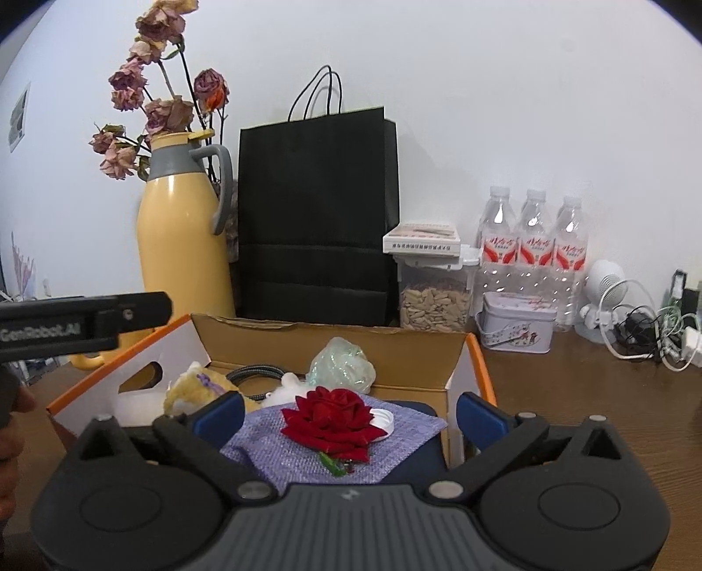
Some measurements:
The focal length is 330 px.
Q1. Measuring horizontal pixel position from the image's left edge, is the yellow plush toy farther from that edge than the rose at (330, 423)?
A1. no

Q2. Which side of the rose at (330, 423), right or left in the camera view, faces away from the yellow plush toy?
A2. right

